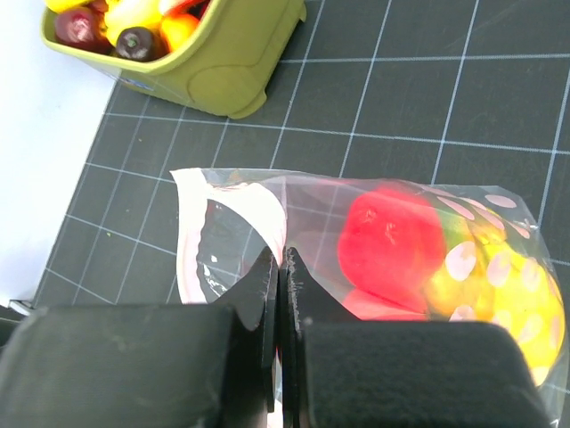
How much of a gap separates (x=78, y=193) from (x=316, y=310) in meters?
0.721

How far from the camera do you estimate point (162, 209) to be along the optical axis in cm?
56.0

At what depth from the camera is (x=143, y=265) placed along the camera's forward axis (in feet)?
1.796

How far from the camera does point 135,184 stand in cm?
60.3

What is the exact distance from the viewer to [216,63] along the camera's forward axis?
0.411 m

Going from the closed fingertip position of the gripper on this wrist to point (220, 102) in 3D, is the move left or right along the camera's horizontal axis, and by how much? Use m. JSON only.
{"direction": "left", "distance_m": 0.087}

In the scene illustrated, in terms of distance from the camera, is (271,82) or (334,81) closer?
(334,81)

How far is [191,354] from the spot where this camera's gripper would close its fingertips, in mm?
114

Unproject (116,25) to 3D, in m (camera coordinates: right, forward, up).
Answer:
(-0.237, 0.480, 0.262)

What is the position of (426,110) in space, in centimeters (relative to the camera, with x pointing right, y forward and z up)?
(16.5, 40.8, 12.2)

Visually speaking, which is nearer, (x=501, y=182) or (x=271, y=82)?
(x=501, y=182)

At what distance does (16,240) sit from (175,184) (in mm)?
363

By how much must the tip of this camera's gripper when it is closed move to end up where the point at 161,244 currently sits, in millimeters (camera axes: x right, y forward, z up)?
(-191, 392, -31)

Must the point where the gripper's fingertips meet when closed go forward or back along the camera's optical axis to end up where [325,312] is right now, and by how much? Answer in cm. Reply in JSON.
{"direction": "back", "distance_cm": 6.8}

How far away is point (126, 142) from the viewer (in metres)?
0.645

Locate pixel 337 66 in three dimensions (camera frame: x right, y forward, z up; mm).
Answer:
(71, 478, 202)

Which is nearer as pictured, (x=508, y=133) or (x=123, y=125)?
(x=508, y=133)

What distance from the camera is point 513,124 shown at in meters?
0.363

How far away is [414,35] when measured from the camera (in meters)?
0.439

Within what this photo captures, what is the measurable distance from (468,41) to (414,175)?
6.83 inches

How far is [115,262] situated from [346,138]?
0.424 m

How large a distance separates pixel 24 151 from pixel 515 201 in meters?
0.780

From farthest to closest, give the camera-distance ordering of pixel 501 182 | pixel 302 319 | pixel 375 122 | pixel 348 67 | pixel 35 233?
pixel 35 233, pixel 348 67, pixel 375 122, pixel 501 182, pixel 302 319

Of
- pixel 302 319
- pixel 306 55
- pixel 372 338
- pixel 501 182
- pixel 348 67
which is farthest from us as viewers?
pixel 306 55

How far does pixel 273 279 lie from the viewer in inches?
4.16

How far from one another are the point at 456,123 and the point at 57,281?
2.290ft

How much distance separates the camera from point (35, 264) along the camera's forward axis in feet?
2.279
